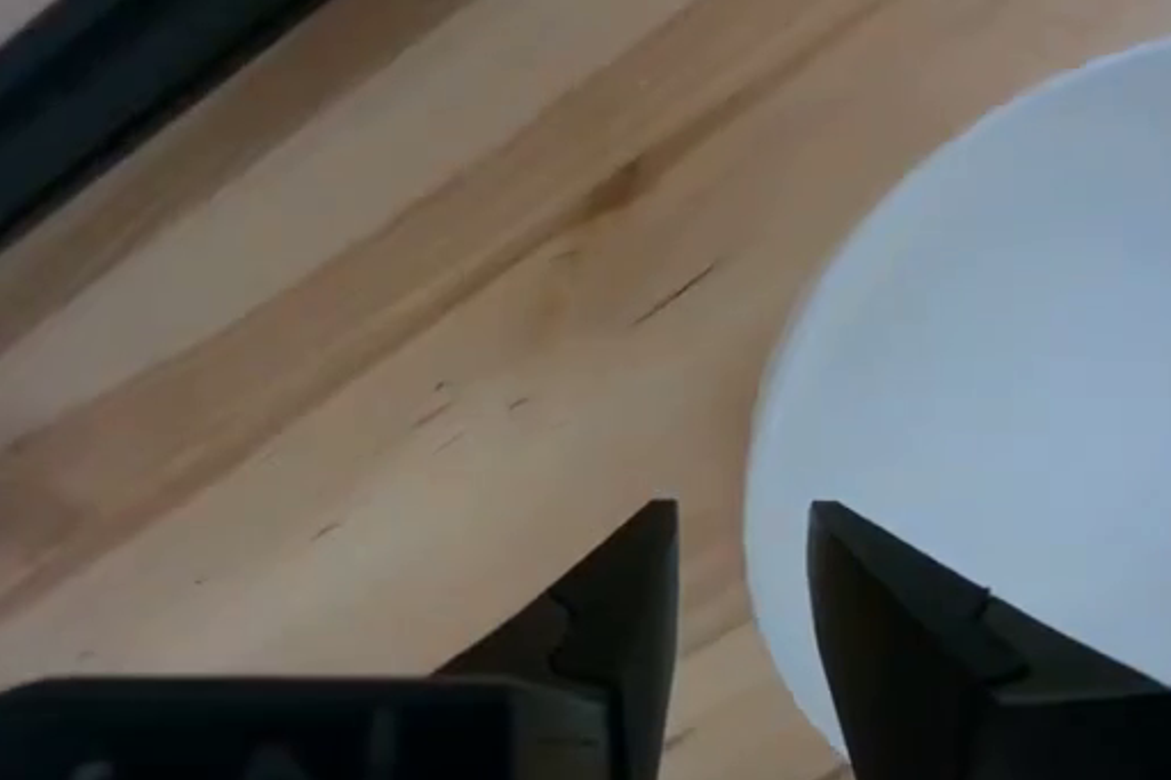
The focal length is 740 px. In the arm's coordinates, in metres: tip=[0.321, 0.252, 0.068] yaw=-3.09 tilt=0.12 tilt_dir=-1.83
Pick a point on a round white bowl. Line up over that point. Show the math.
Round white bowl: pixel (1087, 385)
Spot straight below the gripper: (718, 420)
Error right in the image ≈ 0.085 m
Error up in the image ≈ 0.011 m
Image right, in the arm's axes = (cos(yaw), sin(yaw)) = (cos(-3.09), sin(-3.09)) = (-0.999, -0.052)
Image up, in the arm's axes = (-sin(yaw), cos(yaw)) = (0.052, -0.999)
Move = error right × image right + error up × image up = 0.085 × (-0.999, -0.052) + 0.011 × (0.052, -0.999) = (-0.084, -0.015) m
New position = tip + move = (0.321, 0.252) + (-0.084, -0.015) = (0.237, 0.237) m
Distance to move = √((-0.084)² + (-0.015)²) = 0.085 m
Lined up to begin with (within 0.02 m)? 0.085 ≥ 0.02, so no
